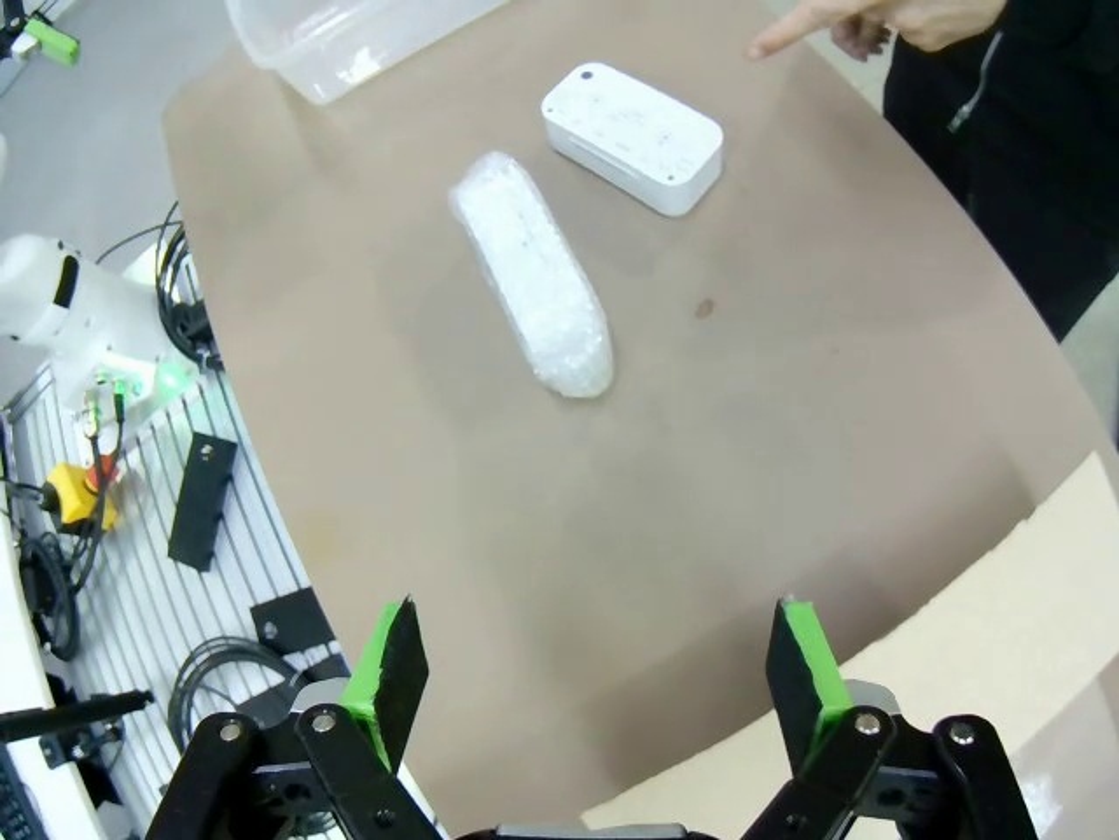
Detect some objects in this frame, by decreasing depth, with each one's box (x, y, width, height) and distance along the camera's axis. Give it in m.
black rectangular plate: [168, 432, 70, 140], 0.629 m
black rectangular plate: [252, 588, 82, 66], 0.582 m
clear plastic container: [226, 0, 281, 105], 0.456 m
white rectangular box: [542, 63, 182, 154], 0.416 m
beige cardboard sheet: [166, 0, 943, 831], 0.413 m
white plastic-wrapped package: [451, 152, 163, 247], 0.370 m
beige cardboard sheet: [584, 457, 535, 381], 0.257 m

